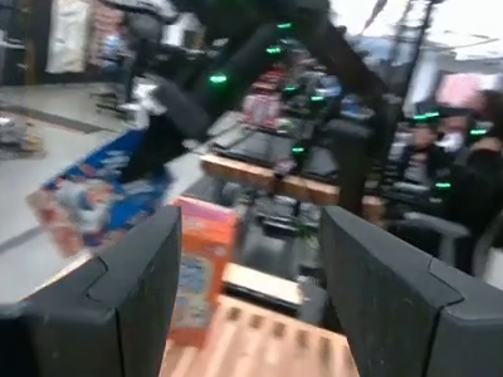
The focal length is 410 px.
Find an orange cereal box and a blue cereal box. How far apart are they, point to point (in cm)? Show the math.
Orange cereal box: at (209, 219), depth ≈ 42.5 cm
Blue cereal box: at (88, 207), depth ≈ 39.5 cm
Difference in the image plane ≈ 11.8 cm
Depth difference = 42.5 − 39.5 = 3.0 cm
Distance = √(difference in the image plane² + depth difference²) = √(11.8² + 3.0²) = 12.2 cm
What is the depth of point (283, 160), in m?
1.99
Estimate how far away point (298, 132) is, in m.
1.88
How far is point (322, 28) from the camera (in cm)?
42.9
